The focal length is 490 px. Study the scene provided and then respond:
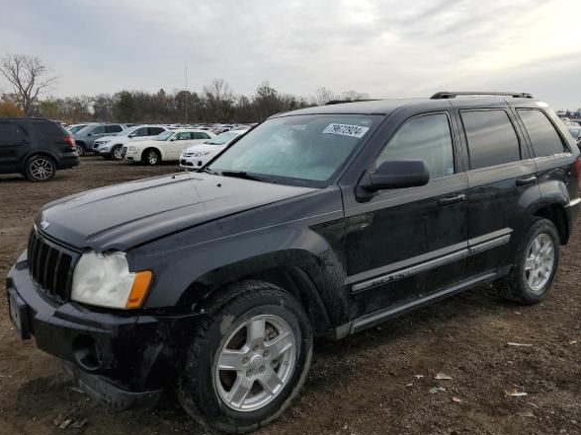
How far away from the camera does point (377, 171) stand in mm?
2932

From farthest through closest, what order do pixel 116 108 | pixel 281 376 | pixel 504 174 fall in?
1. pixel 116 108
2. pixel 504 174
3. pixel 281 376

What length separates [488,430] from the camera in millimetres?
2619

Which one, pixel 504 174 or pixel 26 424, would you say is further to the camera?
pixel 504 174

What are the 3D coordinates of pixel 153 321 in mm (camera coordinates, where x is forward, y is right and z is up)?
(2213, -625, -474)

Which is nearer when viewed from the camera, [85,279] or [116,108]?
[85,279]

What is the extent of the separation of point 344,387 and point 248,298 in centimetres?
105

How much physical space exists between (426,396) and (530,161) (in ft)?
7.58

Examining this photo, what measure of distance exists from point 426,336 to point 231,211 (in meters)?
2.06

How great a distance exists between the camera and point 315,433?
2582 mm

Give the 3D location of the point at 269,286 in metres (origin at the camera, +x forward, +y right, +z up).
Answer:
(2.55, -0.11, -0.36)

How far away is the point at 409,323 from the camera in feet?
13.1

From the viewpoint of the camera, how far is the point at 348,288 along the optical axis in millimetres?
2899

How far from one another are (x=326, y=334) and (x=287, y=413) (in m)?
0.51

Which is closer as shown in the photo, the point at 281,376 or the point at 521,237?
the point at 281,376

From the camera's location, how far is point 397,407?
283 centimetres

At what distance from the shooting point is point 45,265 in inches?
102

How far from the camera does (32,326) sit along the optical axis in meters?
2.47

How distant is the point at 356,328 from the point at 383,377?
42cm

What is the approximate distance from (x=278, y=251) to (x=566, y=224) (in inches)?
132

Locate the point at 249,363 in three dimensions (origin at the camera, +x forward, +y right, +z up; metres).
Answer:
(2.54, -0.21, -0.77)

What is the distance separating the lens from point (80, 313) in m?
2.26

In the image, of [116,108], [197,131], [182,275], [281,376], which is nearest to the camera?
[182,275]
